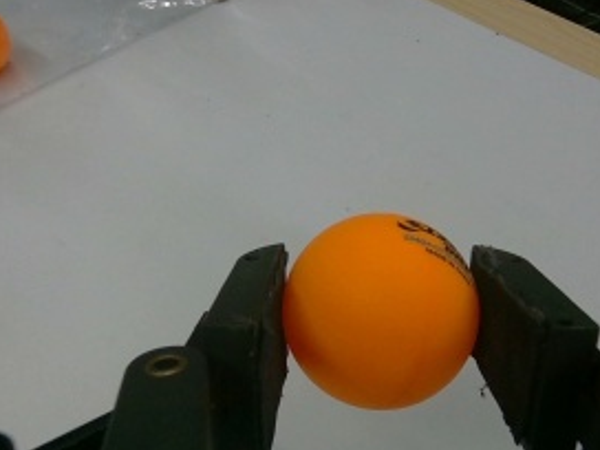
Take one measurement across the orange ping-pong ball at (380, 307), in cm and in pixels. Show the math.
True size ≈ 3.4 cm
Edges: (380, 215), (380, 409)
Size in pixels = 409 - 215 = 194 px
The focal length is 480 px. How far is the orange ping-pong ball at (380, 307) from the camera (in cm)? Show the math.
Depth = focal length · true size / size in pixels = 480 · 3.4 / 194 = 8.4 cm
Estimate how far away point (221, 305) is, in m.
0.076
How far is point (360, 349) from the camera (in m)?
0.079
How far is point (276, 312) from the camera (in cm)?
8.5
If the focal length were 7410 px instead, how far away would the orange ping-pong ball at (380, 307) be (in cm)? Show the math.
Depth = focal length · true size / size in pixels = 7410 · 3.4 / 194 = 129.9 cm
